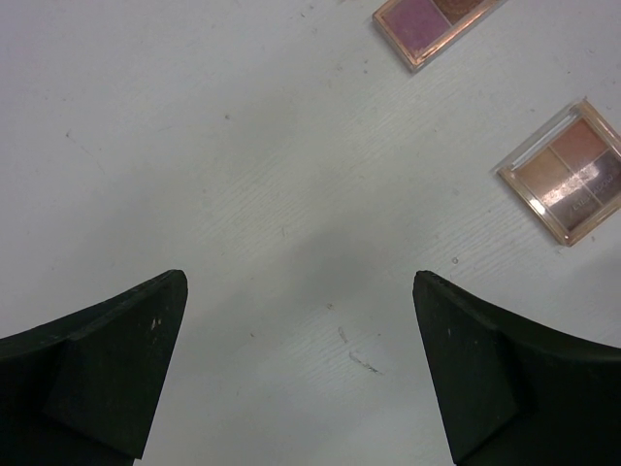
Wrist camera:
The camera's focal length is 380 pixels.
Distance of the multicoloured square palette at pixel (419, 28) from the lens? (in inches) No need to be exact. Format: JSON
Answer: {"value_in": 10}
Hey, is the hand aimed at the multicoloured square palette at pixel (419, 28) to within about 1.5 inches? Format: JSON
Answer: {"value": false}
